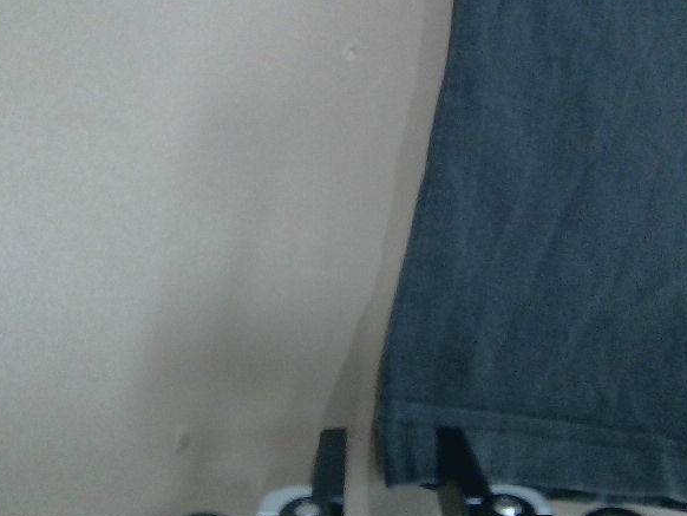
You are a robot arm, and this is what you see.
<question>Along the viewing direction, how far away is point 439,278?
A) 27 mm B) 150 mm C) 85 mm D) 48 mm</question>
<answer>B) 150 mm</answer>
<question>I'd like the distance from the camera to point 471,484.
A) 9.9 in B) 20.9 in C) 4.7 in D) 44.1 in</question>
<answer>C) 4.7 in</answer>
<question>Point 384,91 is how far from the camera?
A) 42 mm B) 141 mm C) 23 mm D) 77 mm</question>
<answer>B) 141 mm</answer>
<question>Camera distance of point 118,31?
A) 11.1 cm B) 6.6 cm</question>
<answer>A) 11.1 cm</answer>
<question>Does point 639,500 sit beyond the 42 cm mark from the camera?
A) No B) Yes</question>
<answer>A) No</answer>
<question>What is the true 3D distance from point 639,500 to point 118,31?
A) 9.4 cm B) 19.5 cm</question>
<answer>B) 19.5 cm</answer>
